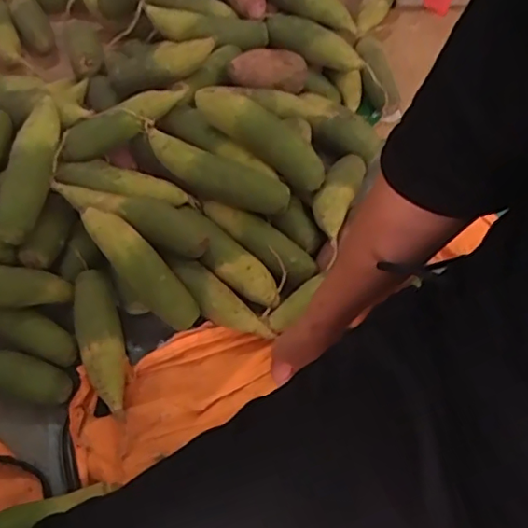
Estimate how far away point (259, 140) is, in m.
0.80
